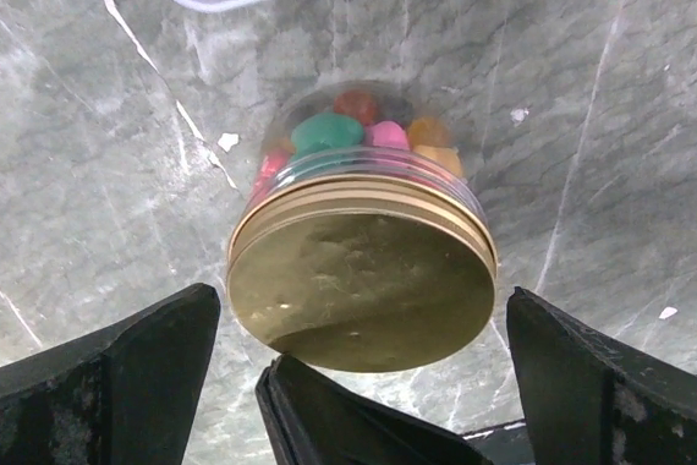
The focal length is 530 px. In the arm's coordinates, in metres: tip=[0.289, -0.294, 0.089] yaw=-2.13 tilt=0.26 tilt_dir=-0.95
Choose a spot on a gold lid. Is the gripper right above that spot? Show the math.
Gold lid: at (362, 261)
Where the gripper would land: (359, 288)
Offset right in the image ≈ 0.001 m
Offset up in the image ≈ 0.010 m
Image right, in the arm's axes = (cos(yaw), sin(yaw)) = (cos(-2.13), sin(-2.13)) = (-0.531, -0.848)
Image up, in the arm's axes = (-sin(yaw), cos(yaw)) = (0.848, -0.531)
Move = offset right · image right + offset up · image up = 0.001 · (-0.531, -0.848) + 0.010 · (0.848, -0.531) = (0.008, -0.006) m
Target = tip + move = (0.289, -0.294) + (0.008, -0.006) = (0.297, -0.300) m
Length of the move = √(0.008² + (-0.006)²) = 0.010 m
Lined up (within 0.02 m)? 0.010 < 0.02, so yes
